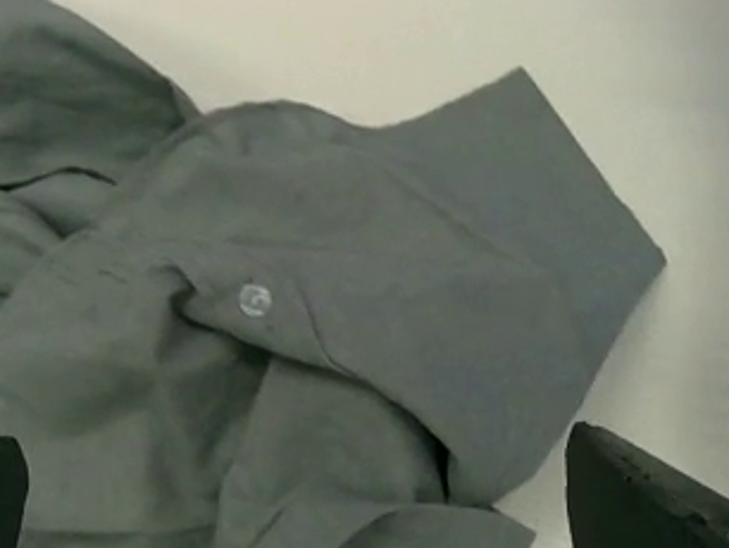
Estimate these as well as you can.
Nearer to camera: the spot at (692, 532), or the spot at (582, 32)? spot at (692, 532)
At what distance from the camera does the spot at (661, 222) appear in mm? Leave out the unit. 432
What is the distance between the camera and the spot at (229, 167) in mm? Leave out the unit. 397
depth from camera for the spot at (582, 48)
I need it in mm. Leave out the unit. 468
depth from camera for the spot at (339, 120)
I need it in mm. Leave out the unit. 430
